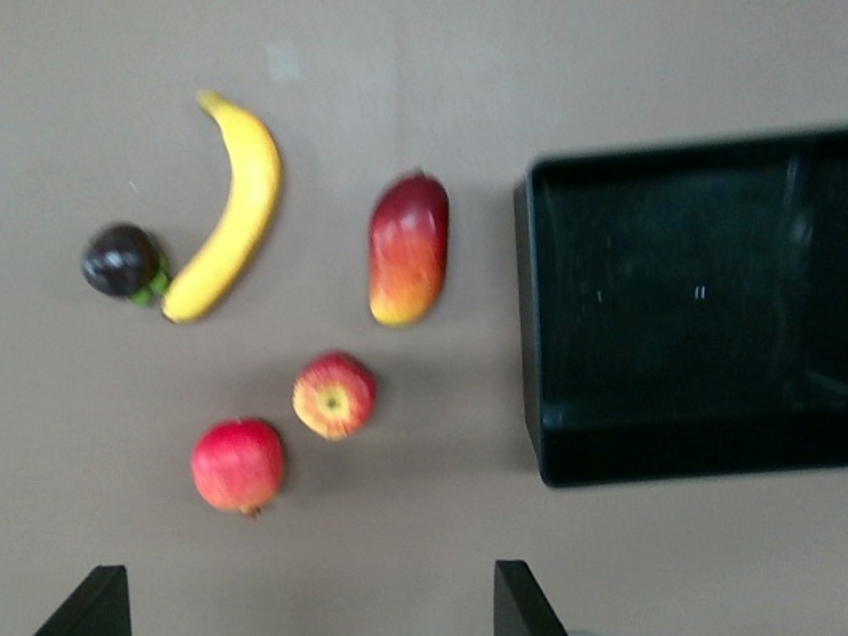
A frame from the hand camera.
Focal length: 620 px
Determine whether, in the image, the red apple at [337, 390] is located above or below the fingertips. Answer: Above
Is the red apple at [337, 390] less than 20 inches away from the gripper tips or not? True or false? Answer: True
